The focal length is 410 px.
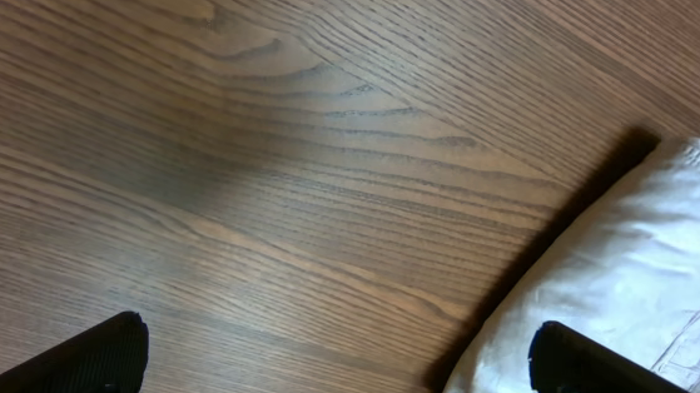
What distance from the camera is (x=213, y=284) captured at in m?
0.281

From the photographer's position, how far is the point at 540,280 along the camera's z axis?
0.996ft

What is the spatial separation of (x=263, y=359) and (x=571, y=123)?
288 mm

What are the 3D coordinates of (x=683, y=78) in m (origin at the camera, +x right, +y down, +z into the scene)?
(0.245, -0.087, 0.300)

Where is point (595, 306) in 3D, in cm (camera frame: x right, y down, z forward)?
(17.9, 8.0, 30.0)

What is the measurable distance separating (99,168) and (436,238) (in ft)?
0.753

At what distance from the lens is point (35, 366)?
0.213ft

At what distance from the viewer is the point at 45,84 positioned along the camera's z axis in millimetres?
220

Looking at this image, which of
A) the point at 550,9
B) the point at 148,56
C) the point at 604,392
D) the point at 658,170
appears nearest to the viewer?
the point at 604,392

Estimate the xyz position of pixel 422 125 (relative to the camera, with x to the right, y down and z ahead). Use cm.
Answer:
(4.8, -4.7, 27.3)

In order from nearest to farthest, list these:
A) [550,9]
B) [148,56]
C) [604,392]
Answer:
[604,392] < [148,56] < [550,9]

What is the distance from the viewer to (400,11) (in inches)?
9.67

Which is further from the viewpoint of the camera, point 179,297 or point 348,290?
point 348,290

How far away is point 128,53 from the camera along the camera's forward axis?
0.732 ft

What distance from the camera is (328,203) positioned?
0.278 metres

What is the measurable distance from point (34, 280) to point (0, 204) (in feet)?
0.175

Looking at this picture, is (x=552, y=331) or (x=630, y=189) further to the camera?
(x=630, y=189)

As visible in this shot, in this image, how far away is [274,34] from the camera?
9.27 inches

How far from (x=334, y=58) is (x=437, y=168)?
103 millimetres

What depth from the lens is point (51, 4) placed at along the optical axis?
0.684 feet

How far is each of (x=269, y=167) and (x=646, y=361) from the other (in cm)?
34.1

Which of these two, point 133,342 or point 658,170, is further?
point 658,170

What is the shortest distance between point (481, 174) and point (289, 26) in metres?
0.165
